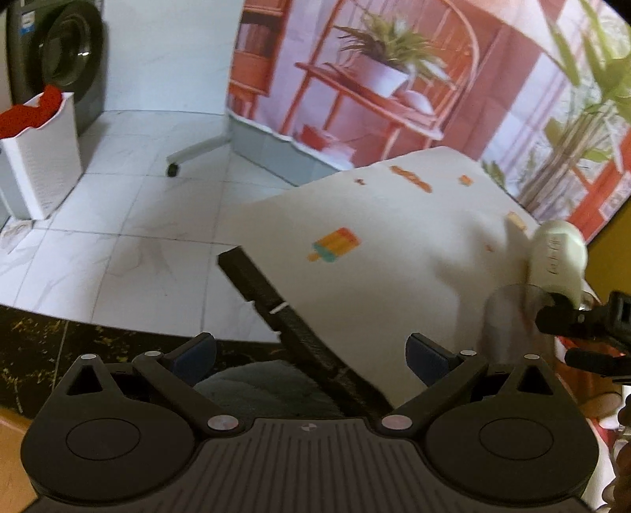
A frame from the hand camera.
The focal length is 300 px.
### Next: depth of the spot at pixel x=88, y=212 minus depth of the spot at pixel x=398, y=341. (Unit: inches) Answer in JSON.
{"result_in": 21.9}

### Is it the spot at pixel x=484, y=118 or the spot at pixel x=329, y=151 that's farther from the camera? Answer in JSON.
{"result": "spot at pixel x=329, y=151"}

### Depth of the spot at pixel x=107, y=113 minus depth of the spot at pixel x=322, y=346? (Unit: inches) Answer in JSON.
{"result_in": 37.3}

